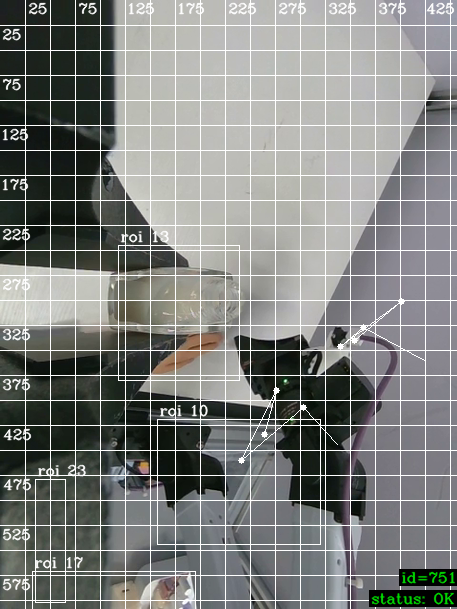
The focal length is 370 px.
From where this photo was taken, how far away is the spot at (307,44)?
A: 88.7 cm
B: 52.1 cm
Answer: B
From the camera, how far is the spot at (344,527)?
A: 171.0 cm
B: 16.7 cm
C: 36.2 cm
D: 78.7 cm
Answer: C
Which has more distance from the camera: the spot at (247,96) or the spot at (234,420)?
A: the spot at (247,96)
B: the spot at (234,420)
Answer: B
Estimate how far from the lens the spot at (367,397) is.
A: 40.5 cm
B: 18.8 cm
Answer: A
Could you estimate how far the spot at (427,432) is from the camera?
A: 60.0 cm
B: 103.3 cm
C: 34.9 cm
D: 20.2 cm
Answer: A
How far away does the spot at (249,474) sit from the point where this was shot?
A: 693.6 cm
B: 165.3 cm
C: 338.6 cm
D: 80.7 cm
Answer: D
